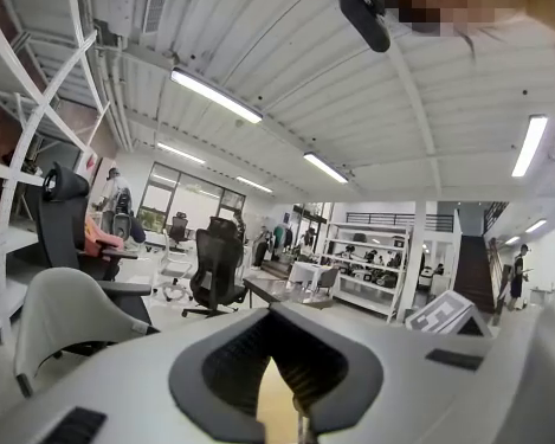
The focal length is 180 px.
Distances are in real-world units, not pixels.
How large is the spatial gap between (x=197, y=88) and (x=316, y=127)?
1700 millimetres

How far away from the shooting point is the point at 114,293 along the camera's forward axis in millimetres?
462

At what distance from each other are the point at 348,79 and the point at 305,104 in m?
0.643

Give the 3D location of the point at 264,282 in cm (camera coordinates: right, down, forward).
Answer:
(-11.4, 55.7, 158.8)

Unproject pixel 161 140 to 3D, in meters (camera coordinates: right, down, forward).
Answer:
(-2.653, -1.899, 3.388)

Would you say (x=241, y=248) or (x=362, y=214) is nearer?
(x=241, y=248)

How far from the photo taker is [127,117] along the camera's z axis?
240.6 cm

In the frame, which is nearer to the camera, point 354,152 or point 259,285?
point 259,285

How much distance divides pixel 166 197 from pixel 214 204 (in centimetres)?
131.0

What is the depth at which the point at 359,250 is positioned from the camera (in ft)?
12.656

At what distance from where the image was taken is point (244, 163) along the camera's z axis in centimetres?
418.8

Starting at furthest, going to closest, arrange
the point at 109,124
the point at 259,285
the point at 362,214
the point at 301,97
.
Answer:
the point at 362,214 → the point at 109,124 → the point at 301,97 → the point at 259,285

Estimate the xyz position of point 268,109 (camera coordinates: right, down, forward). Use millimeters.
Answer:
(-111, -1553, 2204)

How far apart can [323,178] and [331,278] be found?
2307 millimetres

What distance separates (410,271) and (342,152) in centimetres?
267.2

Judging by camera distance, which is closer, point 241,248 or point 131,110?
point 241,248

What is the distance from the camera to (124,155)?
3383 millimetres

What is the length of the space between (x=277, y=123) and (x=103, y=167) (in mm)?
3556

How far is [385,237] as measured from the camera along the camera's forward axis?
3.410m

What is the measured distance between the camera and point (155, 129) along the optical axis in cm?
280.2

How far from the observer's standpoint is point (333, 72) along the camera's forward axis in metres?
1.457

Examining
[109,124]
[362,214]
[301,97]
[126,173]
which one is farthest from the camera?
[362,214]

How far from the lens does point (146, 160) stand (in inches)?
146.76
